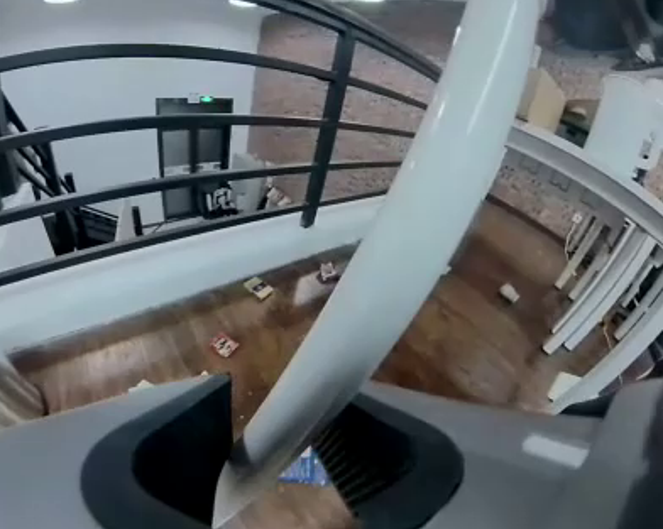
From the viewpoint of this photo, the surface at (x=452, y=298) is 4.1 ft away.
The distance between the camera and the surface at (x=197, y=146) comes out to 16.9 ft.
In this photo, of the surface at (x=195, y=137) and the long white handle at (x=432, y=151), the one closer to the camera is the long white handle at (x=432, y=151).
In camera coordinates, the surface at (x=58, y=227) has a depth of 6.0 ft.
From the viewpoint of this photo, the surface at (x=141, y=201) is 15.0 ft away.
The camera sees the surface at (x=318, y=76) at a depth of 2.5 ft.
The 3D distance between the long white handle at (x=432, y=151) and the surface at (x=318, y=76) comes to 3.0 ft.
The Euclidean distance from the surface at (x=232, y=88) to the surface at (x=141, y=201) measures 11.2 ft.
